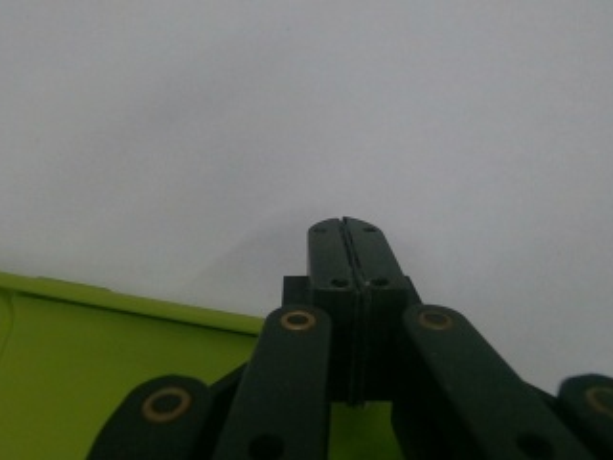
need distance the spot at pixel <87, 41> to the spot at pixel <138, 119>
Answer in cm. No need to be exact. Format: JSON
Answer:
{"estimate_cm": 4}
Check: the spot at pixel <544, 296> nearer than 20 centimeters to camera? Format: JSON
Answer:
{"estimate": true}
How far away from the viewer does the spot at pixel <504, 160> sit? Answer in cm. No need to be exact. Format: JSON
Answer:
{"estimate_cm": 13}
